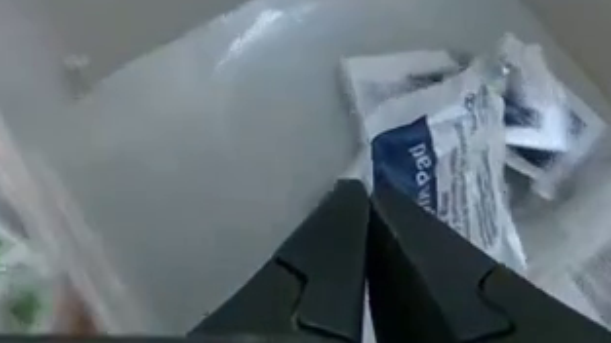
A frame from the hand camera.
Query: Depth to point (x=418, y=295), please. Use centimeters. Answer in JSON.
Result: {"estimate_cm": 7}
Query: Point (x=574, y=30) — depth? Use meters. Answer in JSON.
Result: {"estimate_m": 0.23}
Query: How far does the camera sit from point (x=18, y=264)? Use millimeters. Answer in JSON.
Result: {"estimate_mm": 167}
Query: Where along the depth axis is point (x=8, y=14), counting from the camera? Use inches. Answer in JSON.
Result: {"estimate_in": 6}
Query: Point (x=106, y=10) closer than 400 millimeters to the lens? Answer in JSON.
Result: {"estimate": true}
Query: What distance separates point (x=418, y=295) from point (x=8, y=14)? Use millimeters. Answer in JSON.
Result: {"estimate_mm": 127}
